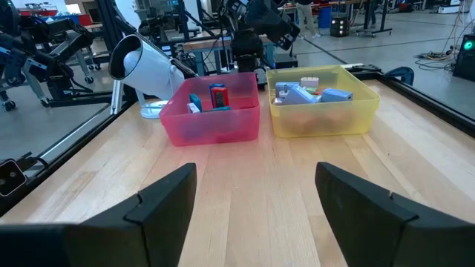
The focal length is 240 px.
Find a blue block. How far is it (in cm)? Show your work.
Position in the image: (332, 95)
Endpoints: (322, 95), (352, 95)
Span in the image = 352 − 322 = 30 px
True span ≈ 5.8 cm
Depth = focal length × true span ÷ span in the image = 240 × 5.8 ÷ 30 = 46.4 cm
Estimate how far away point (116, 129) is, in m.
0.569
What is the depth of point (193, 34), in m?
2.155
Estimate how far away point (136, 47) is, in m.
0.555
